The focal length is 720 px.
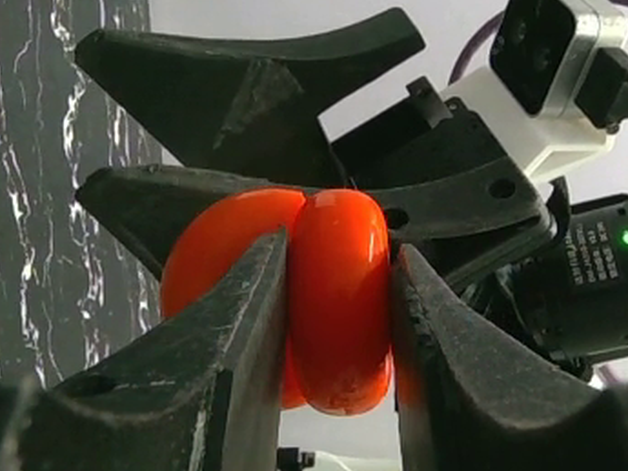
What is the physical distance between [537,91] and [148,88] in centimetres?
13.2

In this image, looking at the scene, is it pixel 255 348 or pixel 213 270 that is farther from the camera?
pixel 213 270

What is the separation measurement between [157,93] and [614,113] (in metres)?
0.151

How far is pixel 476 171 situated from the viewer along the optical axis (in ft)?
0.676

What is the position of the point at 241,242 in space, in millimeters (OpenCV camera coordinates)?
(-15, 1, 151)

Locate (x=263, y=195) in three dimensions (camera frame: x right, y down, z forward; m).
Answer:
(-0.011, -0.009, 0.158)

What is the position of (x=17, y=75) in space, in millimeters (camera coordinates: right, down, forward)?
(-168, -91, 402)

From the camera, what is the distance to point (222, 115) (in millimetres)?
254

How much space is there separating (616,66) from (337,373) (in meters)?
0.146

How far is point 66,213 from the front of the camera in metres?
0.480

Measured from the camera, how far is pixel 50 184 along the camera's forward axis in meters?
0.451

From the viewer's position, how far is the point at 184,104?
0.246m

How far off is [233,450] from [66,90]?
1.450 feet

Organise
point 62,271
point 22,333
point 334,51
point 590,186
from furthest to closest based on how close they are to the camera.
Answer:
point 590,186
point 62,271
point 22,333
point 334,51

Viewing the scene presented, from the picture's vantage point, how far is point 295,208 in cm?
15.5

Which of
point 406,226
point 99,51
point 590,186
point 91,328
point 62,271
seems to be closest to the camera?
point 406,226

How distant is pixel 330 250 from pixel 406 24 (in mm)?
151

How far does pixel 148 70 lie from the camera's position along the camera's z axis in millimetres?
233

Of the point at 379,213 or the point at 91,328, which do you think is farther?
the point at 91,328

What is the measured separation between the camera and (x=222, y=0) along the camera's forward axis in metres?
0.718

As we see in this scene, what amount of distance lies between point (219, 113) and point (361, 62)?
5.5 cm

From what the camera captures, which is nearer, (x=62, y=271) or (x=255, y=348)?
(x=255, y=348)

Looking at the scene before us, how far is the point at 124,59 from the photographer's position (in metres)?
0.228
